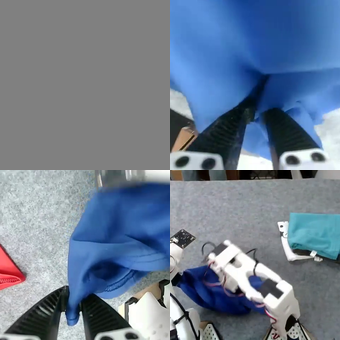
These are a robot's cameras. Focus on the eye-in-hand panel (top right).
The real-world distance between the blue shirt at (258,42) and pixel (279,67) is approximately 2.3 cm.
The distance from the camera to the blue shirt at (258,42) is 10.1 cm.
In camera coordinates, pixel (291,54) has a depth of 10.3 cm.
